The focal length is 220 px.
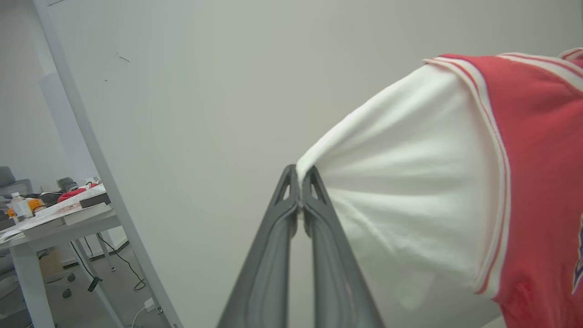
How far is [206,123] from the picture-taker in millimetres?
474

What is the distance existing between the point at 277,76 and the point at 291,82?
0.031 metres

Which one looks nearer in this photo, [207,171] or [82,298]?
[207,171]

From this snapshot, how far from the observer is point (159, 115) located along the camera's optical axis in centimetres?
46.7

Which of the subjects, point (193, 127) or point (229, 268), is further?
point (229, 268)

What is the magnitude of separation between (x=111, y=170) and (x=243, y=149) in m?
0.295

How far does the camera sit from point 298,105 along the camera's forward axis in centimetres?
47.8

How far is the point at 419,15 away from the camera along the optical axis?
46.0 cm

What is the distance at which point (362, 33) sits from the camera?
1.512ft

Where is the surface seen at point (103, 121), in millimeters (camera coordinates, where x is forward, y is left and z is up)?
(461, 397, 75)

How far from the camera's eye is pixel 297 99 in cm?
47.6

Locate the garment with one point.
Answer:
(410,181)

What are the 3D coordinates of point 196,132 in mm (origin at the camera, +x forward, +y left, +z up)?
(476, 201, 51)

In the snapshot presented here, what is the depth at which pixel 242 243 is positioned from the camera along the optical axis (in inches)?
20.35

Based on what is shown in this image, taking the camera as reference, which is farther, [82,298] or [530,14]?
[82,298]

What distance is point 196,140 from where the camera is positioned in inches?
18.84

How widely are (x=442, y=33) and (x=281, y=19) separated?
1.147 feet

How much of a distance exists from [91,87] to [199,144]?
0.250 metres
